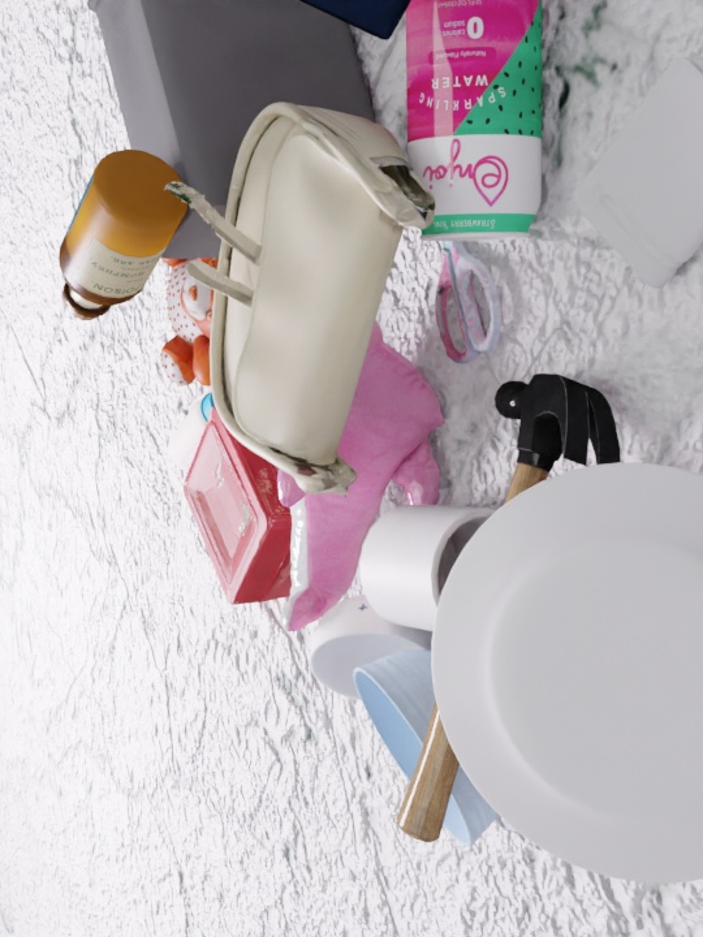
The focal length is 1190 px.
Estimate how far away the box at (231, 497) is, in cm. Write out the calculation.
Endpoints: (213, 414), (283, 597)
Physical size ≈ 18.1 cm
Size in the image = √((283 − 213)² + (597 − 414)²) = 196 px
Distance from the camera = focal length × physical size ÷ size in the image = 1190 × 18.1 ÷ 196 = 109.9 cm
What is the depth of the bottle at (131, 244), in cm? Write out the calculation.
Endpoints: (164, 161), (74, 312)
Physical size ≈ 12.9 cm
Size in the image = √((164 − 74)² + (312 − 161)²) = 176 px
Distance from the camera = focal length × physical size ÷ size in the image = 1190 × 12.9 ÷ 176 = 87.2 cm
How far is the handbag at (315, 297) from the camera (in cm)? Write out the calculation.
Endpoints: (298, 103), (300, 489)
Physical size ≈ 25.3 cm
Size in the image = √((300 − 298)² + (489 − 103)²) = 386 px
Distance from the camera = focal length × physical size ÷ size in the image = 1190 × 25.3 ÷ 386 = 78.0 cm
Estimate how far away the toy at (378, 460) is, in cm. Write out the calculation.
Endpoints: (434, 389), (285, 620)
Physical size ≈ 21.7 cm
Size in the image = √((434 − 285)² + (620 − 389)²) = 275 px
Distance from the camera = focal length × physical size ÷ size in the image = 1190 × 21.7 ÷ 275 = 93.9 cm
